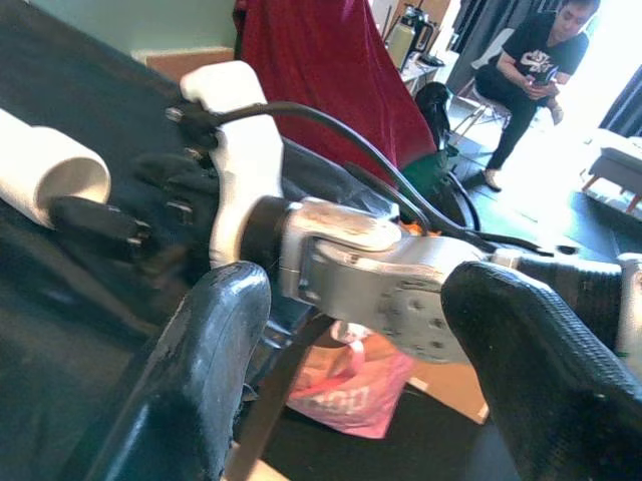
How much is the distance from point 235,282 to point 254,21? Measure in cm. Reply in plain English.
Point 235,282 and point 254,21 are 99.9 cm apart.
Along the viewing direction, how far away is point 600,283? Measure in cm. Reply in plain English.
From the viewpoint of this photo, point 600,283 is 19.3 cm away.
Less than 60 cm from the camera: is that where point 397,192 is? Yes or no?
Yes
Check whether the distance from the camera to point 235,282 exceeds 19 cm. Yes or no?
No
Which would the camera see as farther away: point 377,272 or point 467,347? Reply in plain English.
Seen from the camera, of point 377,272 and point 467,347 the further one is point 377,272.
